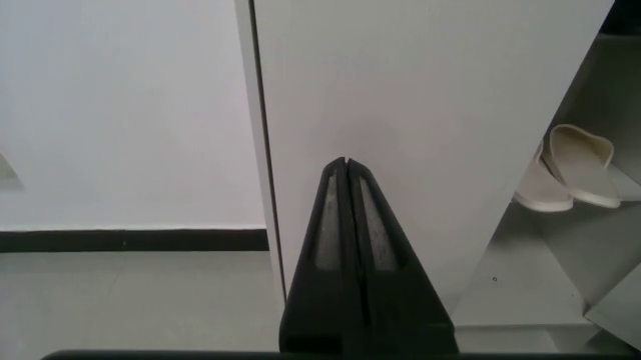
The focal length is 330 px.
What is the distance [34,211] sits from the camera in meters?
0.750

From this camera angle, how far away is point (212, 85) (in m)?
0.565

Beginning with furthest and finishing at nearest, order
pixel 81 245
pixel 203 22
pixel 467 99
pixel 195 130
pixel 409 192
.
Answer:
pixel 81 245
pixel 195 130
pixel 203 22
pixel 409 192
pixel 467 99

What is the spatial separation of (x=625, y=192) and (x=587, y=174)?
5.7 cm

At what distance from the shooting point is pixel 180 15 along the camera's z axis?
0.499 meters

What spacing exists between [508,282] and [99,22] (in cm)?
81.7

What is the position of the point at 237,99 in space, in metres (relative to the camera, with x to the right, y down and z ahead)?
(-0.144, -0.148, 0.580)

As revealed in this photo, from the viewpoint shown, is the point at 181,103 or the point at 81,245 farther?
the point at 81,245

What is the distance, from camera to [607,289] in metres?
0.526

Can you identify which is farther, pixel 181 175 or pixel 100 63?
pixel 181 175

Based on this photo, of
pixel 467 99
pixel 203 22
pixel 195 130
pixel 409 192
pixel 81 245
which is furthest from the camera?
pixel 81 245

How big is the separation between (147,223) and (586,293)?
35.12 inches

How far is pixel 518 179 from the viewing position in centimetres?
33.2

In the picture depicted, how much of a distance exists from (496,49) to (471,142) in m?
0.083

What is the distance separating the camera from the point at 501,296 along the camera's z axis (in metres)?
0.589

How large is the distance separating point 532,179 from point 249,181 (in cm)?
50.3

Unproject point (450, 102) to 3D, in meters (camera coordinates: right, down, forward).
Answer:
(0.109, -0.068, 0.275)

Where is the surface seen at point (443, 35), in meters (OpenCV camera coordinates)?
(0.090, -0.108, 0.240)

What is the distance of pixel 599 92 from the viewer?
543 mm

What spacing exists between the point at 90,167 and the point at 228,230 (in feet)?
1.019

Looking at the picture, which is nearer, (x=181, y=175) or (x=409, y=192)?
(x=409, y=192)

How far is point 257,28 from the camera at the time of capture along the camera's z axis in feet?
0.752

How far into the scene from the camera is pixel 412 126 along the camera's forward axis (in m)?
0.288
